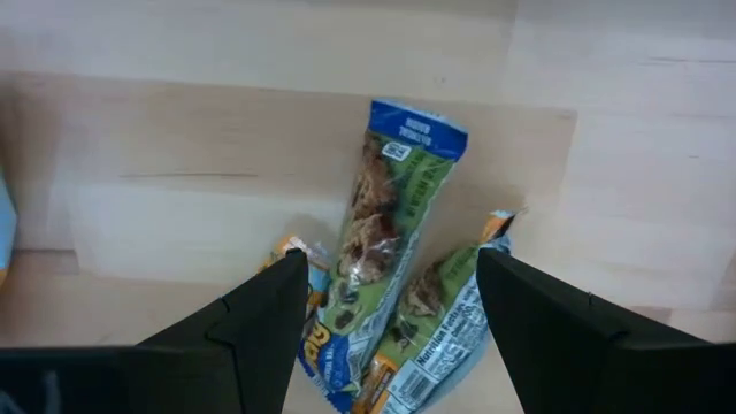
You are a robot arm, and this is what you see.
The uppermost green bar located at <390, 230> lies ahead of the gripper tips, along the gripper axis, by 2.8 centimetres.
